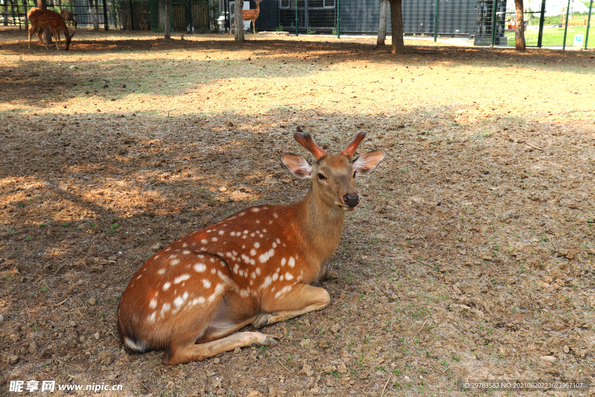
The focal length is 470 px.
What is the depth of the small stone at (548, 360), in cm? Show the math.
Endpoints: (538, 359), (557, 359)
True size: about 11.7 cm
Size in the image = 557 - 538 = 19 px
Distance from the camera = focal length * true size / size in the image = 470 * 11.7 / 19 = 289.4 cm
